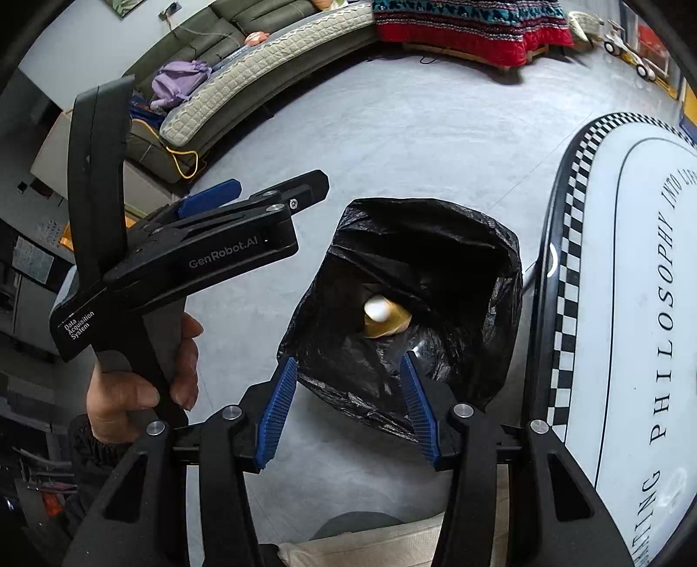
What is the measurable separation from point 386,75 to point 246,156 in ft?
2.856

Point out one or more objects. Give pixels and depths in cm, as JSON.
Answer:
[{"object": "bag", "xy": [436, 244], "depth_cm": 44.8}, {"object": "cup", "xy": [386, 316], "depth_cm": 52.1}]

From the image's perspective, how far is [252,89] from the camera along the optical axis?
1009 mm

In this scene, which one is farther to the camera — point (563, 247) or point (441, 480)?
point (441, 480)

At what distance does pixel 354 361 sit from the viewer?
1.663ft

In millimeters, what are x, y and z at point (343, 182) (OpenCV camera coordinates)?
(-14, -360, 816)

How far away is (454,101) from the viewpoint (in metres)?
0.806

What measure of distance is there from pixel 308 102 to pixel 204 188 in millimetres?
747

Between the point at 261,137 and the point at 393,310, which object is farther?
the point at 261,137

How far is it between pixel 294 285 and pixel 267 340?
0.167 meters

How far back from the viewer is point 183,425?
0.415ft

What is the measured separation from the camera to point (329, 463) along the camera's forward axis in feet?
1.662

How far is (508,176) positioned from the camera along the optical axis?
604mm

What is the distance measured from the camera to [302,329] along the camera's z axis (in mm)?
433

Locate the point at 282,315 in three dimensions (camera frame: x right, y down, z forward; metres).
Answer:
(-0.178, 0.059, 0.708)

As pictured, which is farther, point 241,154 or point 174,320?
point 241,154

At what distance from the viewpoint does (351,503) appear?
1.484 feet

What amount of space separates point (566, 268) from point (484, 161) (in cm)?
70.7
